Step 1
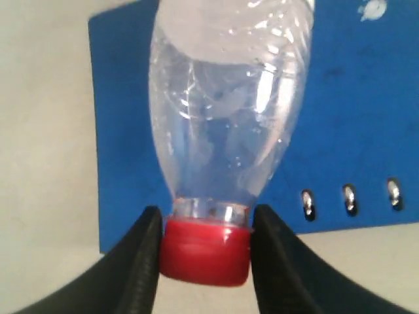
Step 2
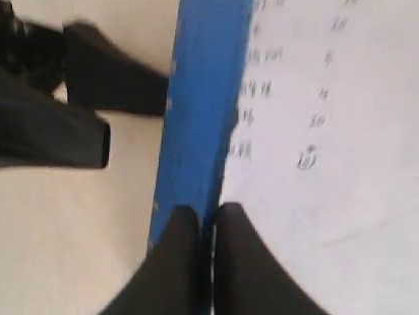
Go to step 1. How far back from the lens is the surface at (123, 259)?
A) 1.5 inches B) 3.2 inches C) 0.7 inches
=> B)
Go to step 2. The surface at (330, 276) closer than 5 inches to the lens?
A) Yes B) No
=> B)
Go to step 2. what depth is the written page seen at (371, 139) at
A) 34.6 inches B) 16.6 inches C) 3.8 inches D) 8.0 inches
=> D)
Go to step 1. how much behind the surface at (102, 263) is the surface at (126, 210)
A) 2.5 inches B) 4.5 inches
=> B)
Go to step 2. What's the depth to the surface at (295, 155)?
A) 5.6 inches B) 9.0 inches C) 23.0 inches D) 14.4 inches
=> B)
